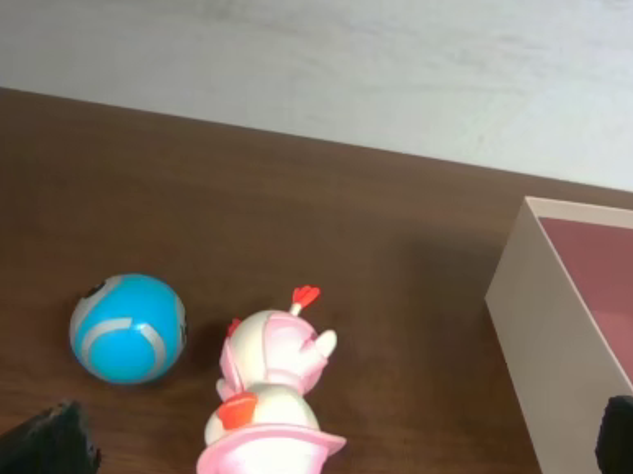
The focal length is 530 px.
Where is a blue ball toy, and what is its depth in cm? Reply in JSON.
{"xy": [130, 317], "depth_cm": 26.5}
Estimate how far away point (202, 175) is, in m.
0.509
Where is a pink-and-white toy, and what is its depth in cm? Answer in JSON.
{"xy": [269, 450], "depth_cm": 22.8}
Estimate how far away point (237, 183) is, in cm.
50.5
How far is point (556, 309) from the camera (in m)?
0.315
